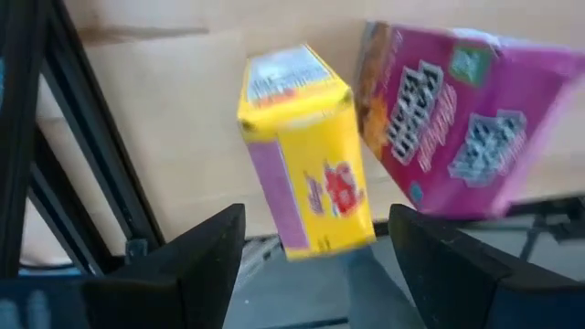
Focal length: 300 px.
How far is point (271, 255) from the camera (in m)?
0.294
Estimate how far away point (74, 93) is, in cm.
19.5
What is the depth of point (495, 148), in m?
0.113
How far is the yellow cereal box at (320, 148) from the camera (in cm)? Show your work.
Actual span ~ 4.1 cm
Edge pixels: (253, 164), (359, 139)
Apparent span = sqrt((359 - 253)**2 + (164 - 139)**2) = 109 px
Distance from the camera = focal length * actual span / apparent span = 300 * 4.1 / 109 = 11.3 cm
